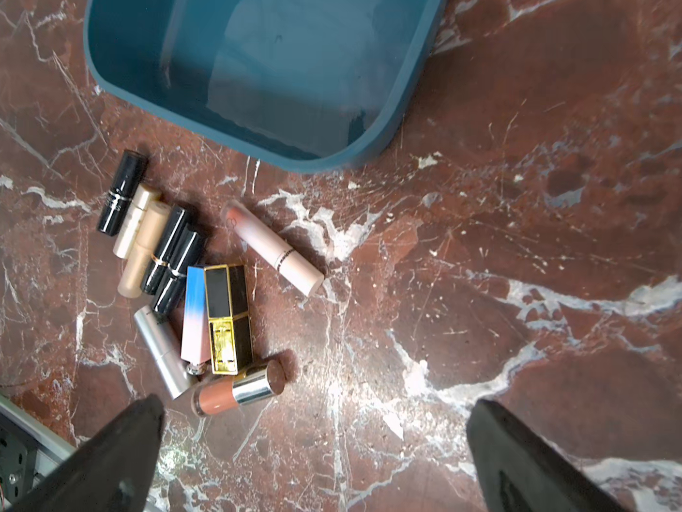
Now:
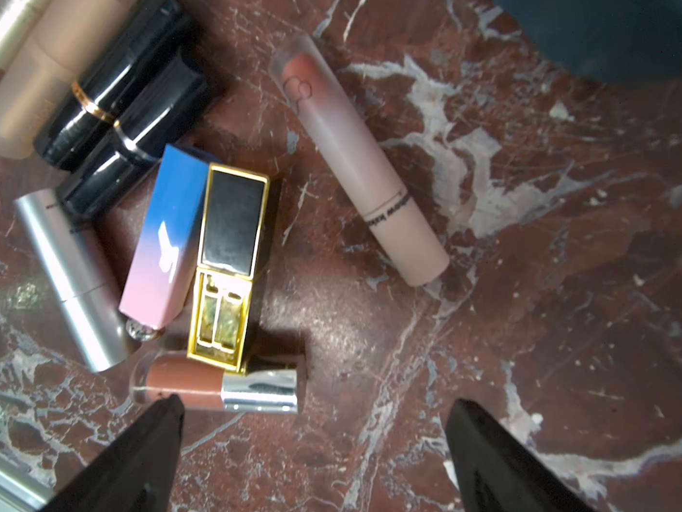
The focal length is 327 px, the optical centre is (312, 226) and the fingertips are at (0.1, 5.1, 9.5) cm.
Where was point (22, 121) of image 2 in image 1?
[135, 278]
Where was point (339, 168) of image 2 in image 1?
[258, 249]
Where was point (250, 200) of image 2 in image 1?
[222, 278]
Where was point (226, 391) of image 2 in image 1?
[234, 391]
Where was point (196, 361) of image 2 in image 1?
[218, 376]
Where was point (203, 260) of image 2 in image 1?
[209, 315]
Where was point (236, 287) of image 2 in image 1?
[227, 326]
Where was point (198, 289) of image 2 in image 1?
[210, 332]
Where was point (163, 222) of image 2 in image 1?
[193, 303]
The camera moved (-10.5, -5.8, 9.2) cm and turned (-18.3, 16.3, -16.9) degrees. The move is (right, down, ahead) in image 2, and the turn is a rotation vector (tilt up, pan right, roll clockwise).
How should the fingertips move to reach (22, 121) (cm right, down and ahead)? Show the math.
In image 1: (135, 278)
Lens distortion: small
Without the rotation = (135, 278) rotated by (18.3, -16.3, 16.9) degrees = (-13, 88)
Disparity in x = -13 - 22 = -35 px
Pixels from centre = -13 - 312 = -325 px
Depth = (focal length · move right - pixels from centre · move ahead) / disparity = (327 · (-10.5) - (-325) · 9.2) / (-35) = (-3433.5 - (-2990)) / (-35) = -443.5 / (-35) = 12.7 cm
Right of the camera ≈ -11.3 cm
Down from the camera ≈ -3.8 cm
From the fingertips = (right, down, depth) - fingertips = (-11.3, -3.8, 12.7) - (0.1, 5.1, 9.5) = (-11.4, -8.9, 3.2) cm
Between the fingers? no
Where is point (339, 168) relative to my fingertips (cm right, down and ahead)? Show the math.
In image 1: (258, 249)
Lens distortion: small
Without the rotation = (258, 249) rotated by (18.3, -16.3, 16.9) degrees = (163, 106)
Disparity in x = 163 - 339 = -176 px
Pixels from centre = 163 - 312 = -149 px
Depth = (focal length · move right - pixels from centre · move ahead) / disparity = (327 · (-10.5) - (-149) · 9.2) / (-176) = (-3433.5 - (-1370.8)) / (-176) = -2062.7 / (-176) = 11.7 cm
Right of the camera ≈ 1.0 cm
Down from the camera ≈ -1.9 cm
From the fingertips = (right, down, depth) - fingertips = (1.0, -1.9, 11.7) - (0.1, 5.1, 9.5) = (0.9, -7.0, 2.2) cm
Between the fingers? no
